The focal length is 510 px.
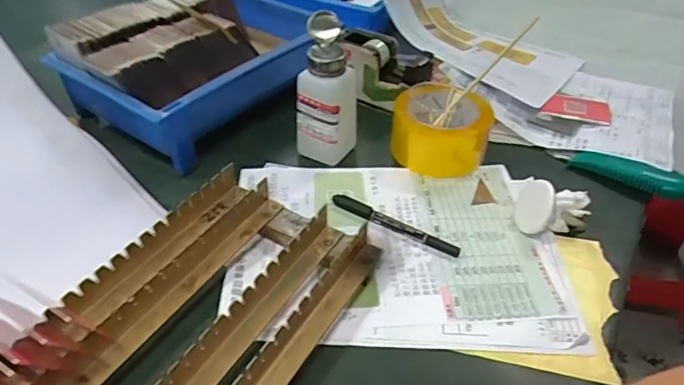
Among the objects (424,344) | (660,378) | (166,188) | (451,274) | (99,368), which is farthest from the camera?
(166,188)

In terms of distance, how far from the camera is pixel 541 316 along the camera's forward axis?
42.1 cm

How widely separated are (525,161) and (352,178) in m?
0.210

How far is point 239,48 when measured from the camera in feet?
1.963

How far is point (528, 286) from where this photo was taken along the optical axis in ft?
1.462

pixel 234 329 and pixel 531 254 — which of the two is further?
pixel 531 254

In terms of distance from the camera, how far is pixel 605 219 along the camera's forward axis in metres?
0.511

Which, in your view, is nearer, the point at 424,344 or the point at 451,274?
the point at 424,344

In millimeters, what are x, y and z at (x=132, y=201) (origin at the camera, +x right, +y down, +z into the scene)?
(-208, 9, 506)

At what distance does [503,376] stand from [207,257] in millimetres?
257

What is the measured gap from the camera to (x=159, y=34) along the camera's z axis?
0.561 m

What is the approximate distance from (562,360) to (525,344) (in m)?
0.028

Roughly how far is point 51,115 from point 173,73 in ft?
0.469

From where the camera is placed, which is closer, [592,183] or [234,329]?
[234,329]

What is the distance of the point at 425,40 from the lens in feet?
2.322

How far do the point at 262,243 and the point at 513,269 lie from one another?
233 mm

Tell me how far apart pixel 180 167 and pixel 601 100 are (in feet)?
1.755

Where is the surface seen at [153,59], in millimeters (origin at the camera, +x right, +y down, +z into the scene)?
(-196, -138, 530)

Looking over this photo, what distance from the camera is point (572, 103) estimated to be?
0.648m

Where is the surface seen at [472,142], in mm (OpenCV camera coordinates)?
(138, -53, 538)

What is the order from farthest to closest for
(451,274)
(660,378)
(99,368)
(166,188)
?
1. (166,188)
2. (451,274)
3. (99,368)
4. (660,378)

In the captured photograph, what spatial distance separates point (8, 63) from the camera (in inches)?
23.18

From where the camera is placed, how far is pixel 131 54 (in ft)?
1.744
